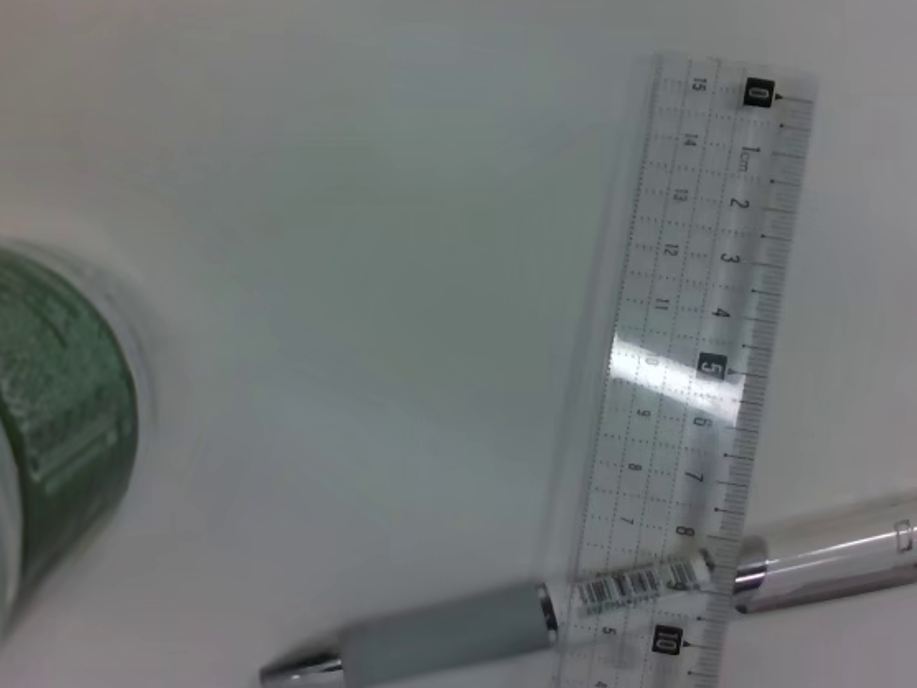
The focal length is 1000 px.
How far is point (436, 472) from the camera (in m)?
0.191
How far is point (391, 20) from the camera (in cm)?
18.6
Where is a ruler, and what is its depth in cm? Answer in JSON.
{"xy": [728, 126], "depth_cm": 18.6}
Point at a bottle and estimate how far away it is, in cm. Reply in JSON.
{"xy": [5, 378], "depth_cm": 11.8}
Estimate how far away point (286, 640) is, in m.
0.194
